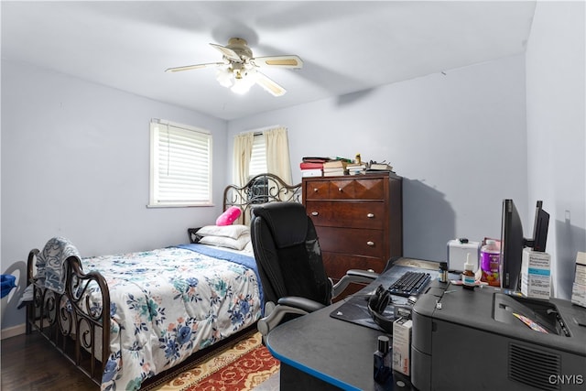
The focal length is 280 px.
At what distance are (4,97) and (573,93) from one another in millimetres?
4030

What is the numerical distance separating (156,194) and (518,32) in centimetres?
403

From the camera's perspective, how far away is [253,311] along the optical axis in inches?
108

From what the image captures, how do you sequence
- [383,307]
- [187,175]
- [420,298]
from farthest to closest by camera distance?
[187,175]
[383,307]
[420,298]

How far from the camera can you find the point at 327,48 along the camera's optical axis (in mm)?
2406

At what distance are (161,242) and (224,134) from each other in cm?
192

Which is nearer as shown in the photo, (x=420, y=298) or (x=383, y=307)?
(x=420, y=298)

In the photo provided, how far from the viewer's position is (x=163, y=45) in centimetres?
234

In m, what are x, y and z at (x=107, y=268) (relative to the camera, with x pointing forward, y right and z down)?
(2.55, -1.68, 0.66)

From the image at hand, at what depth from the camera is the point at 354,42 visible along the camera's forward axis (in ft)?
7.56

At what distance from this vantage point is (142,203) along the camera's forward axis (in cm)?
355

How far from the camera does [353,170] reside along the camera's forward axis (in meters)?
2.78

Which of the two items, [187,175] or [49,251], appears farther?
[187,175]

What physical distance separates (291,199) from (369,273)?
1.96 m

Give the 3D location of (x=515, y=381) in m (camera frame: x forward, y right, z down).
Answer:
(0.60, 0.47, 0.39)

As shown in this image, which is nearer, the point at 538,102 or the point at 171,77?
the point at 538,102

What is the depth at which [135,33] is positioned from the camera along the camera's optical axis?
85.7 inches

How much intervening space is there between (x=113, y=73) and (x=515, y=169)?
394 cm

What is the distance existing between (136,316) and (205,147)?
281 cm

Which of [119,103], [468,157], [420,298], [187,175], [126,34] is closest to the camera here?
[420,298]

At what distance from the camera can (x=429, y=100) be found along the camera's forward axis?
9.43ft

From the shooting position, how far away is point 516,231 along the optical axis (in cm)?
114

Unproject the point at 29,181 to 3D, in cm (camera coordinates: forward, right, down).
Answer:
(271, -254, -13)
